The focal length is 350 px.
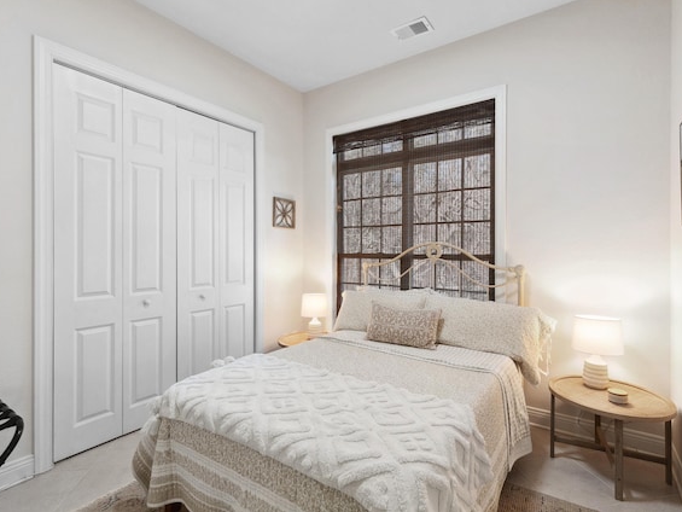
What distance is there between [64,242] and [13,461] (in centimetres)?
122

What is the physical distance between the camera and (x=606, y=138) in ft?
7.54

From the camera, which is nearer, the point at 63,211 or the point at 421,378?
the point at 421,378

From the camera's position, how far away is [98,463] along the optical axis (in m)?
2.15

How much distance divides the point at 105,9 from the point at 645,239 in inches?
149

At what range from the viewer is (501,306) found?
2.36 m

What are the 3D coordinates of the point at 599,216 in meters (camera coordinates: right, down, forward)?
(1.73, -0.26, 2.32)

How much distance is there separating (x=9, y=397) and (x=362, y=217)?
2.77 m

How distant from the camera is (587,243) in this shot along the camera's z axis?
236cm

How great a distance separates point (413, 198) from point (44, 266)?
2.66m

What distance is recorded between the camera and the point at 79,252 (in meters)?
2.25

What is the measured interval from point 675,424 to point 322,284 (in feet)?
9.17

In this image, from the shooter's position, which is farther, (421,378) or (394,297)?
(394,297)

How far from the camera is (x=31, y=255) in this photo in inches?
80.7

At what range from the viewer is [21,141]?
201 centimetres

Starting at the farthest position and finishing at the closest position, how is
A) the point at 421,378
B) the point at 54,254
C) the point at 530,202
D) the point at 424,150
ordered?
the point at 424,150 > the point at 530,202 > the point at 54,254 > the point at 421,378

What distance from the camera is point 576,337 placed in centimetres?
215

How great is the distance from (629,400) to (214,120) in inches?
138

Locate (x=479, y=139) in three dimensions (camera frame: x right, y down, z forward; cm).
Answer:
(113, -94, 283)

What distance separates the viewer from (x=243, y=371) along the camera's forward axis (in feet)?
5.98

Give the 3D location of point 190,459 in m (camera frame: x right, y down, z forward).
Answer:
(-0.63, 0.86, 1.51)

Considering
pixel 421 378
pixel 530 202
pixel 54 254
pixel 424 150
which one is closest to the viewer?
pixel 421 378
